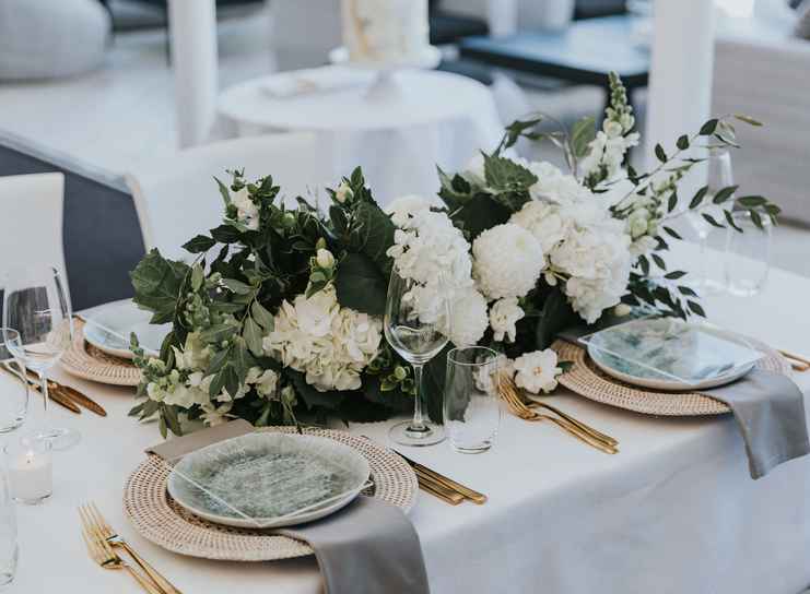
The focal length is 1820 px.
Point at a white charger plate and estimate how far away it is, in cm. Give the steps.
Position in the image: (269, 480)
Endpoints: (166, 485), (367, 472)
Apparent span = √((367 - 166)² + (485 - 472)²) = 201 px
True span ≈ 22.9 cm
Depth = focal length · true span / apparent span = 1820 · 22.9 / 201 = 207.4 cm
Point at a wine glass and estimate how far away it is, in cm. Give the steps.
Position in the image: (414, 349)
Endpoints: (412, 280), (419, 443)
Apparent span = √((419 - 412)² + (443 - 280)²) = 163 px
True span ≈ 19.3 cm
Depth = focal length · true span / apparent span = 1820 · 19.3 / 163 = 215.5 cm
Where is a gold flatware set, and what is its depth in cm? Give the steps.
Position in the image: (559, 419)
Endpoints: (500, 387), (618, 450)
Apparent span = √((618 - 500)² + (450 - 387)²) = 134 px
True span ≈ 16.7 cm
Depth = focal length · true span / apparent span = 1820 · 16.7 / 134 = 226.8 cm
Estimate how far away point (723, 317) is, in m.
2.636
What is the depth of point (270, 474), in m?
2.079
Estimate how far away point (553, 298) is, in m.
2.413
